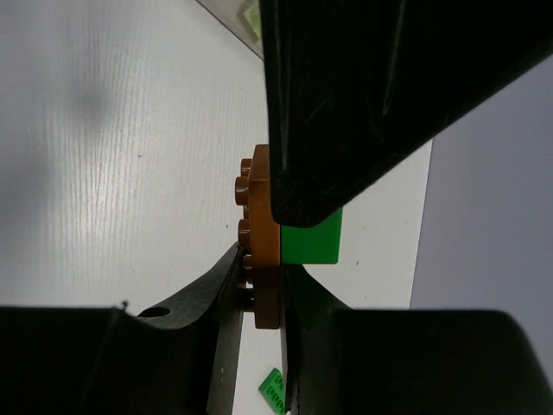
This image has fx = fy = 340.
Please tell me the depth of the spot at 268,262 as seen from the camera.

The spot at 268,262 sits about 0.115 m away.

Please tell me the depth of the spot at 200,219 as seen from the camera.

The spot at 200,219 sits about 0.322 m away.

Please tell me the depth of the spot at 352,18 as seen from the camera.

The spot at 352,18 sits about 0.062 m away.

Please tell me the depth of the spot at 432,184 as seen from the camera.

The spot at 432,184 sits about 0.653 m away.

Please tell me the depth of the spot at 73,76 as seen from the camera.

The spot at 73,76 sits about 0.235 m away.

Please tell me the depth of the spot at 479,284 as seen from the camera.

The spot at 479,284 sits about 0.595 m away.

